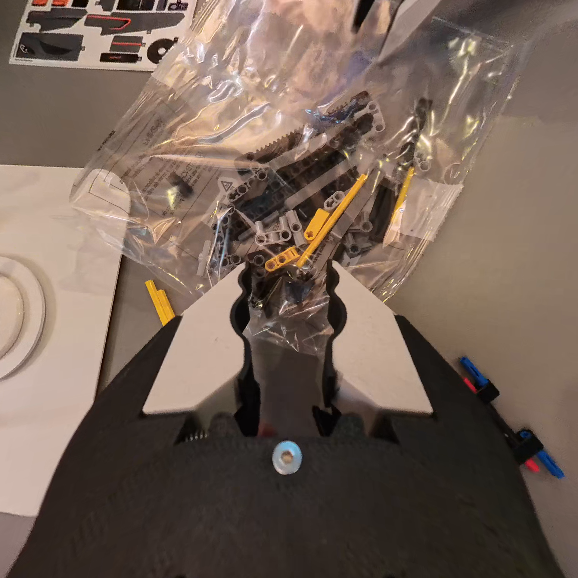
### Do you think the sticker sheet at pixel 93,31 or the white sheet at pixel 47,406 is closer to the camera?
the white sheet

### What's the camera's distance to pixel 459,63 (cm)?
17.0 cm

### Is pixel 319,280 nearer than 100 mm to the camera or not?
nope

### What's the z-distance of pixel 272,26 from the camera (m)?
0.184 m

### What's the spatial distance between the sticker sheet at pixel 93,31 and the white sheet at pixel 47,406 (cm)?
28.8 cm

